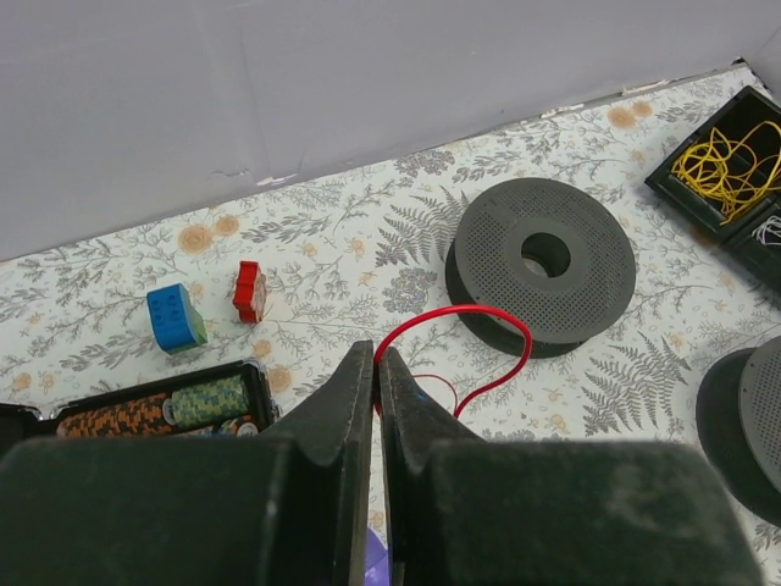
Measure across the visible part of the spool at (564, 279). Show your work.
Physical size ≈ 19.4 cm
Edges: (466, 212), (618, 316)
Apparent size = √((618 − 466)² + (316 − 212)²) = 184 px
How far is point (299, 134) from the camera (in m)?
0.557
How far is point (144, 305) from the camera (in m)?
0.540
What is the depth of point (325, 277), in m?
0.565
